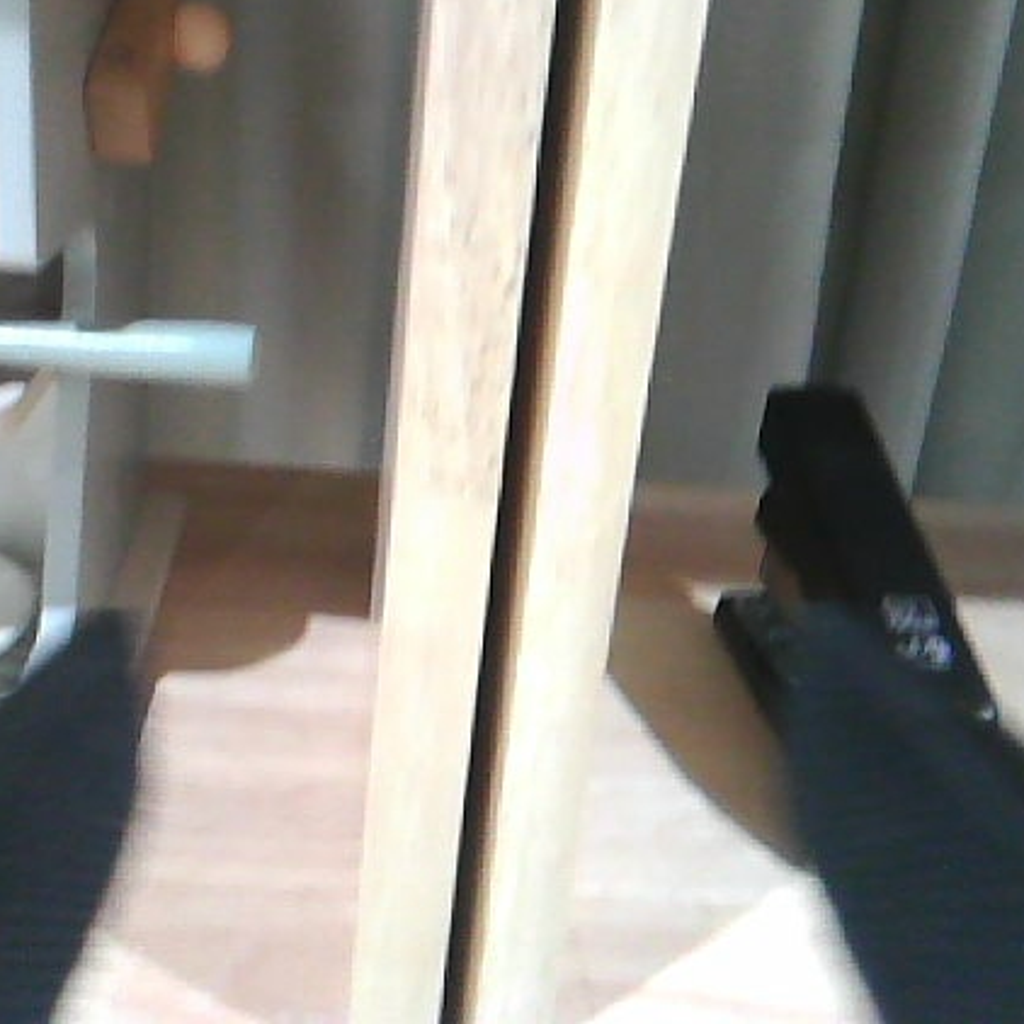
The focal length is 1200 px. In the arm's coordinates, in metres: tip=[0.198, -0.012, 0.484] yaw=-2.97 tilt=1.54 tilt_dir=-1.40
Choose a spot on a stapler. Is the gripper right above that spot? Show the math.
Stapler: at (850, 552)
Where the gripper would land: below the picture
Offset right in the picture ≈ 0.124 m
Offset up in the picture ≈ 0.200 m
Picture right, in the arm's axes = (cos(yaw), sin(yaw)) = (cos(-2.97), sin(-2.97)) = (-0.985, -0.171)
Picture up, in the arm's axes = (-sin(yaw), cos(yaw)) = (0.171, -0.985)
Move = offset right * picture right + offset up * picture up = 0.124 * (-0.985, -0.171) + 0.200 * (0.171, -0.985) = (-0.088, -0.218) m
New position = tip + move = (0.198, -0.012) + (-0.088, -0.218) = (0.110, -0.230) m
Distance to move = sqrt((-0.088)^2 + (-0.218)^2) = 0.235 m
Lined up (within 0.02 m)? 0.235 >= 0.02, so no
